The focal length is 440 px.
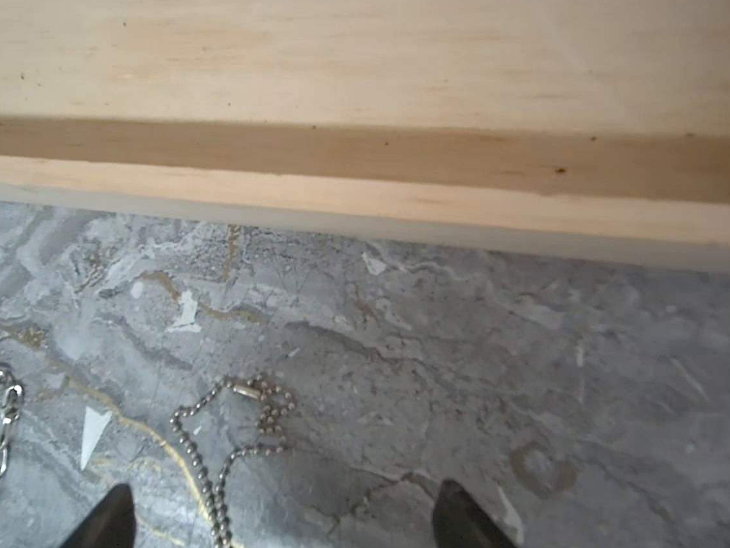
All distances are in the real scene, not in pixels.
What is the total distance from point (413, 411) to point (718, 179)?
8.9 centimetres

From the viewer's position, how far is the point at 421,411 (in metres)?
0.123

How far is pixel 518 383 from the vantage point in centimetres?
12.2

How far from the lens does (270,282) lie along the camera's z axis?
0.129 m

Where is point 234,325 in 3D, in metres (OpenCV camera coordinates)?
(-0.041, 0.015, 0.129)

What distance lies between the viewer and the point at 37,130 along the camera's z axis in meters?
0.137

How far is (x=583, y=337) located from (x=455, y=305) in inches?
1.23

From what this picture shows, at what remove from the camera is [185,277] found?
13.2 cm

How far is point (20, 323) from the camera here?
13.6cm

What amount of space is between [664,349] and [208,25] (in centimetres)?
15.4

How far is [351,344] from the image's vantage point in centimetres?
12.6

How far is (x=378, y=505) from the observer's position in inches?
4.83

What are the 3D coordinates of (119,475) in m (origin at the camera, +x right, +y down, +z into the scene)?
(-0.079, 0.061, 0.129)

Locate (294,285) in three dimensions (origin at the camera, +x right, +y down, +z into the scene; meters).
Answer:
(-0.022, 0.003, 0.128)

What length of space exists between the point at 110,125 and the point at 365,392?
0.117m

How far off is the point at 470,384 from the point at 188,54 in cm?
12.8

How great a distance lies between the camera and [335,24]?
0.129 meters

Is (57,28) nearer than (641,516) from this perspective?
No

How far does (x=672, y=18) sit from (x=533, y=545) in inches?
4.98
